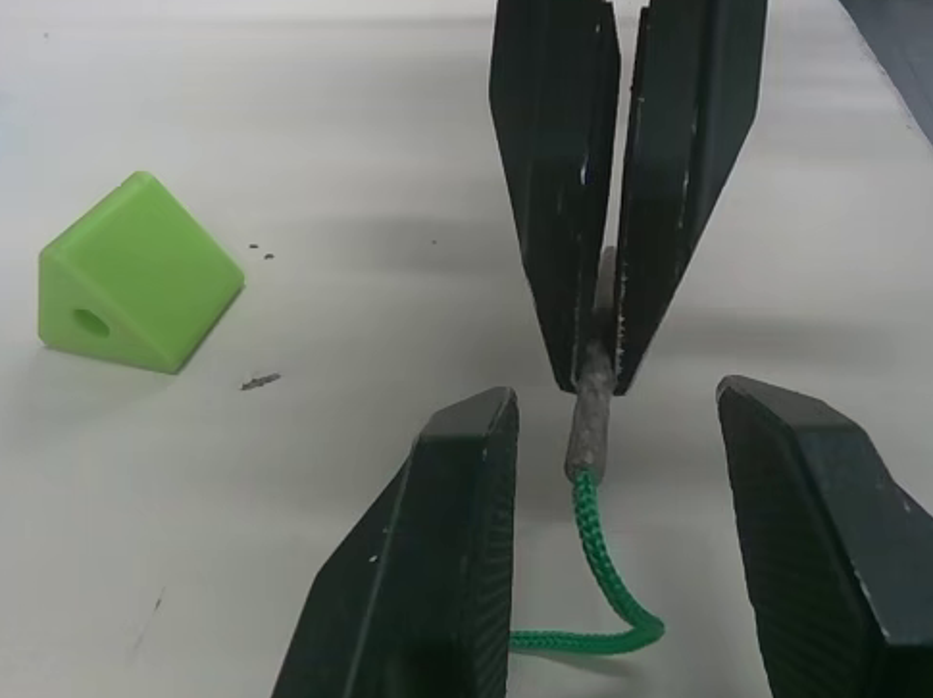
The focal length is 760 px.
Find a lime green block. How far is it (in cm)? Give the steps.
Location: (135, 281)
Edge pixels: (66, 351), (199, 227)
Apparent size = √((199 - 66)² + (351 - 227)²) = 182 px
Actual size ≈ 3.7 cm
Distance = focal length · actual size / apparent size = 760 · 3.7 / 182 = 15.5 cm
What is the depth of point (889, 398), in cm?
14.6
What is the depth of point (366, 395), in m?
0.148
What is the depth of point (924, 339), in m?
0.157
